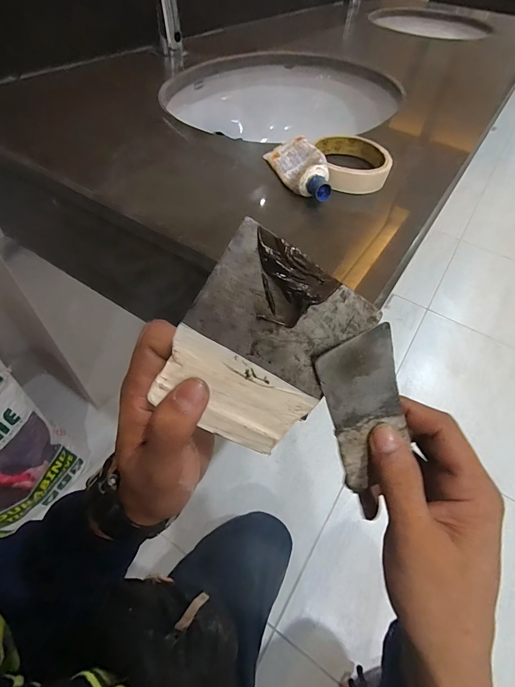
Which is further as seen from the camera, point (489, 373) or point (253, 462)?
point (489, 373)

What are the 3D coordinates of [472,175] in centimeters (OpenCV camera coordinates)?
(143.7, -112.0, 227.6)

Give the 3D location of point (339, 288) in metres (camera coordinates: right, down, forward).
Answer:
(0.041, -0.028, 0.171)

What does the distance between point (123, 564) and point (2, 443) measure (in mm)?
489

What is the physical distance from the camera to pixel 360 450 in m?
0.206

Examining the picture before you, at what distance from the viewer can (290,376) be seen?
0.186m

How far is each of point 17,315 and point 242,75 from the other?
0.841 metres

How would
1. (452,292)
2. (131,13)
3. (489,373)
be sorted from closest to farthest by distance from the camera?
1. (131,13)
2. (489,373)
3. (452,292)

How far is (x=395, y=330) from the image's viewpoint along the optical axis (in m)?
1.367

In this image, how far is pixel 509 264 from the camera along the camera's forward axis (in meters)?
1.647

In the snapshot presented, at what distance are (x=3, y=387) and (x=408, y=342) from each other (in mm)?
1248

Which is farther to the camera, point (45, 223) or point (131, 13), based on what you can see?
point (131, 13)

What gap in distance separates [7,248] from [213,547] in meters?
0.646

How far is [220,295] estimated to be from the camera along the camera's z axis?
0.534ft

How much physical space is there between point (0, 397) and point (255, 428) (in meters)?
0.619

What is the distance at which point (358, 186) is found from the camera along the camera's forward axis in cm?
33.6

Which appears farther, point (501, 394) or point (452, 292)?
point (452, 292)

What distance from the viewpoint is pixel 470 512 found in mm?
181

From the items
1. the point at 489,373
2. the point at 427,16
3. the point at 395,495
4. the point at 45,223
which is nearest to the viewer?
the point at 395,495

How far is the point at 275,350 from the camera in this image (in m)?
0.179

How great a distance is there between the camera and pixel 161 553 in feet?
2.646

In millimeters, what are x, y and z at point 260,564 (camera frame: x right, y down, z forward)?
(6, 388, 597)

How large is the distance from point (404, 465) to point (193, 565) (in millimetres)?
560
